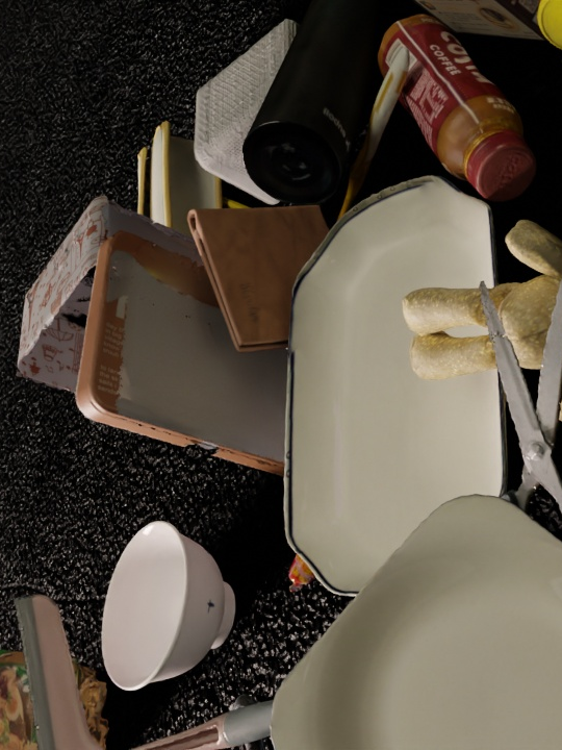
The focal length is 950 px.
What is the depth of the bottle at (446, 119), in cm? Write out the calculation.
Edge pixels: (395, 22), (519, 195)
Actual size ≈ 14.0 cm
Size in the image = √((519 - 395)² + (195 - 22)²) = 213 px
Depth = focal length · actual size / size in the image = 950 · 14.0 / 213 = 62.4 cm
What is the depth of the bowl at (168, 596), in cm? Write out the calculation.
Edge pixels: (163, 521), (163, 680)
Actual size ≈ 11.6 cm
Size in the image = 680 - 521 = 159 px
Depth = focal length · actual size / size in the image = 950 · 11.6 / 159 = 69.3 cm
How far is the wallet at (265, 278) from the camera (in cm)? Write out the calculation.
Edge pixels: (255, 207), (255, 350)
Actual size ≈ 10.1 cm
Size in the image = 350 - 207 = 143 px
Depth = focal length · actual size / size in the image = 950 · 10.1 / 143 = 67.1 cm
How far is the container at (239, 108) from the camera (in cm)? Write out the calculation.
Edge pixels: (285, 19), (267, 205)
Actual size ≈ 15.3 cm
Size in the image = √((285 - 267)² + (205 - 19)²) = 187 px
Depth = focal length · actual size / size in the image = 950 · 15.3 / 187 = 77.7 cm
